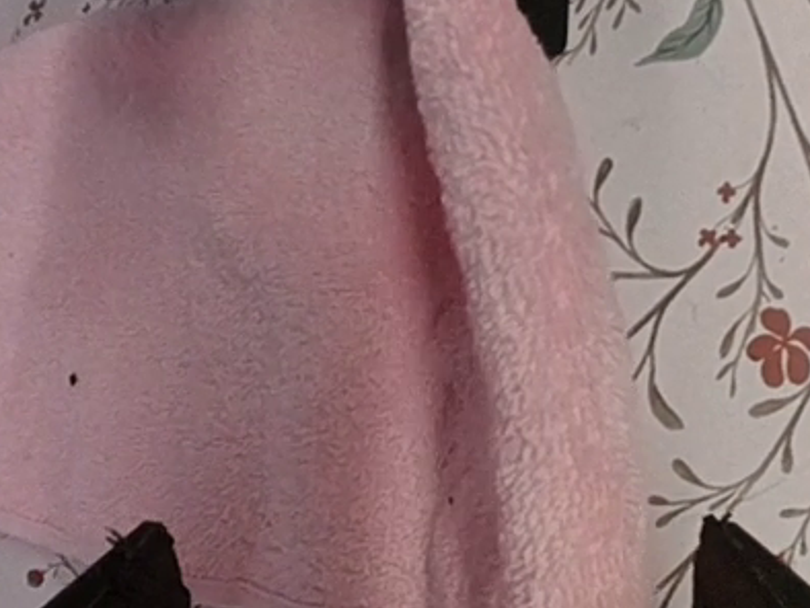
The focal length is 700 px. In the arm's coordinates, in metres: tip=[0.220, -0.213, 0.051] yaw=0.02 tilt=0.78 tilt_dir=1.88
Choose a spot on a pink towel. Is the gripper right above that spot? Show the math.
Pink towel: at (233, 268)
Spot straight below the gripper: (483, 533)
Error right in the picture ≈ -0.059 m
Error up in the picture ≈ 0.055 m
Picture right, in the arm's axes = (cos(yaw), sin(yaw)) = (cos(0.02), sin(0.02)) = (1.000, 0.020)
Picture up, in the arm's axes = (-sin(yaw), cos(yaw)) = (-0.020, 1.000)
Move = error right * picture right + error up * picture up = -0.059 * (1.000, 0.020) + 0.055 * (-0.020, 1.000) = (-0.060, 0.054) m
Target = tip + move = (0.220, -0.213) + (-0.060, 0.054) = (0.160, -0.159) m
Length of the move = sqrt((-0.060)^2 + 0.054^2) = 0.081 m
Lined up (within 0.02 m)? 0.081 >= 0.02, so no
